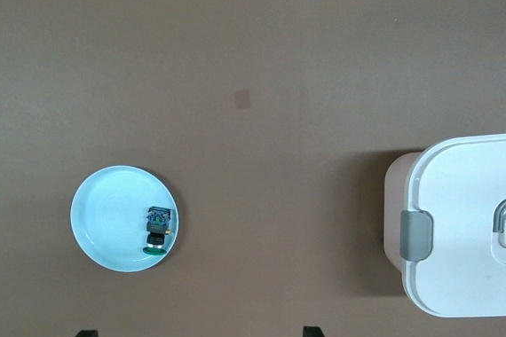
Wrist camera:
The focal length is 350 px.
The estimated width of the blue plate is 18.2cm.
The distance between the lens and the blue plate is 59.1cm.
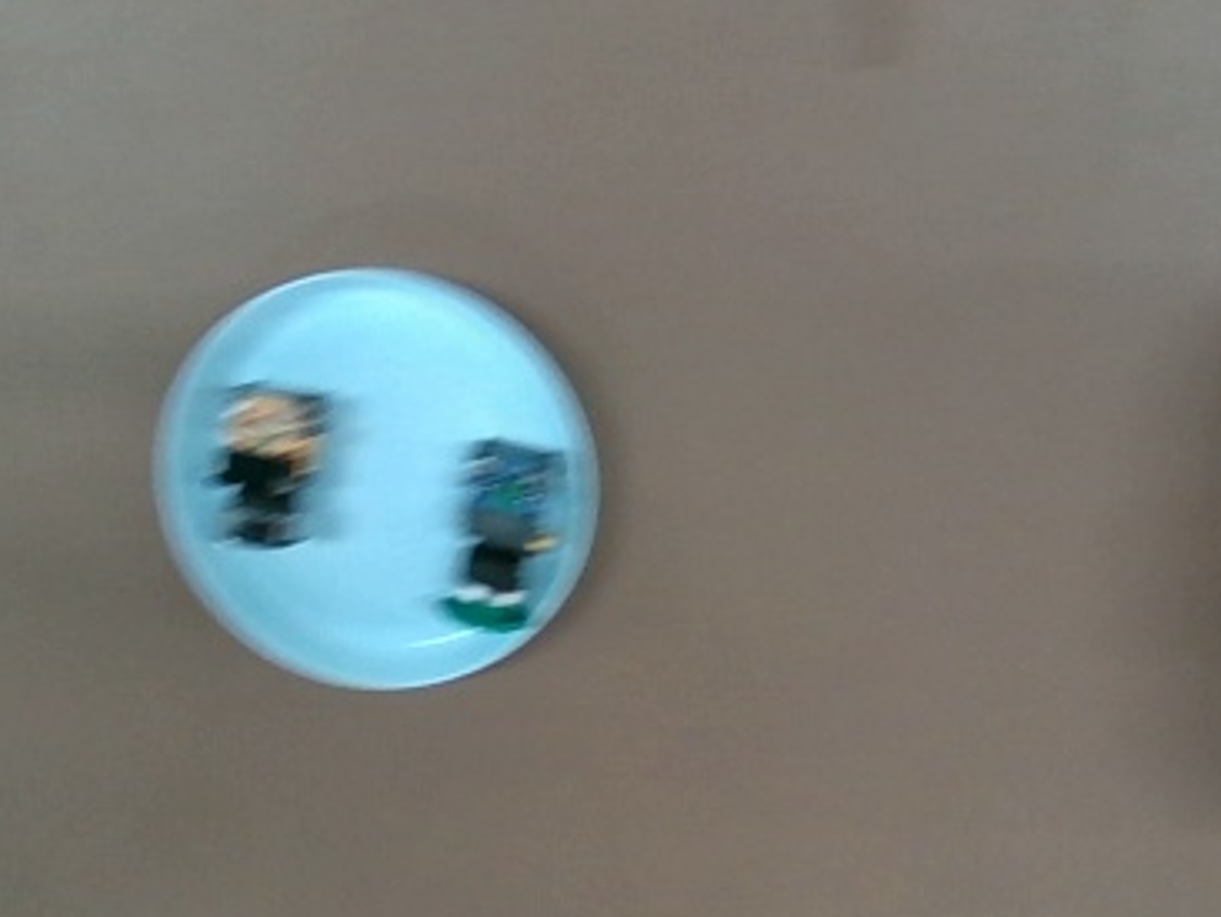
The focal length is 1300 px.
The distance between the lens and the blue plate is 55.6cm.
